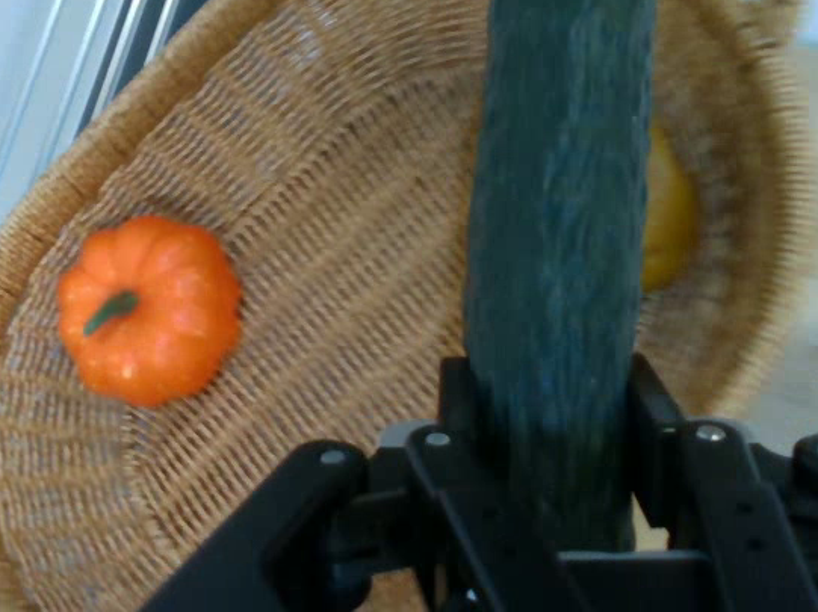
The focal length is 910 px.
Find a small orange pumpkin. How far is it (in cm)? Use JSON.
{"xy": [147, 307], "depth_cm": 38.1}
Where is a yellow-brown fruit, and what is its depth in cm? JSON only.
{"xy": [669, 212], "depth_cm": 32.2}
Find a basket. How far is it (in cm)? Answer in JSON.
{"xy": [343, 68], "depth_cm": 42.0}
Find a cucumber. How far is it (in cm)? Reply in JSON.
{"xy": [561, 157], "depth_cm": 15.9}
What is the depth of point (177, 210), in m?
0.429
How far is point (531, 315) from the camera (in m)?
0.159
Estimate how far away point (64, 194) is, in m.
0.395
